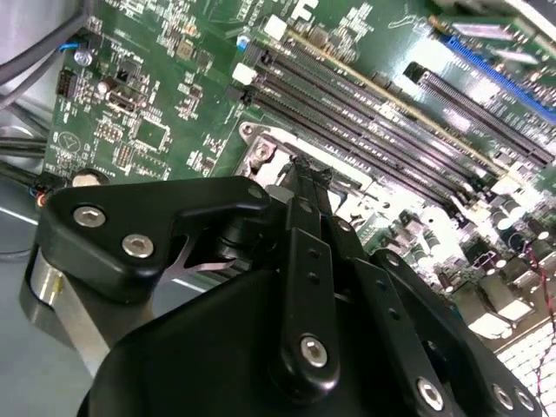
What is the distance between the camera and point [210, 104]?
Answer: 180 millimetres.
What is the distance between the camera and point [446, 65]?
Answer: 164 millimetres.
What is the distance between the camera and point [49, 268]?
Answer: 71 millimetres.
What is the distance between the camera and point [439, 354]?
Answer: 92 millimetres.
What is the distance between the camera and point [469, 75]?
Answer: 167 millimetres.
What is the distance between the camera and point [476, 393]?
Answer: 77 millimetres.
